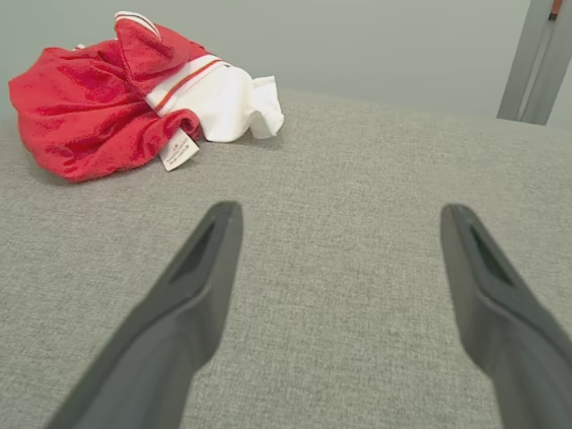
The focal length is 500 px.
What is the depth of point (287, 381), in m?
0.212
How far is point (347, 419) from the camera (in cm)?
20.1
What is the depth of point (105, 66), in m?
0.365
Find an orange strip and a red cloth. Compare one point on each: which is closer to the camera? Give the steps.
Orange strip: at (209, 64), depth ~ 42.7 cm
Red cloth: at (92, 130), depth ~ 32.1 cm
Depths: 32.1 < 42.7
Answer: red cloth
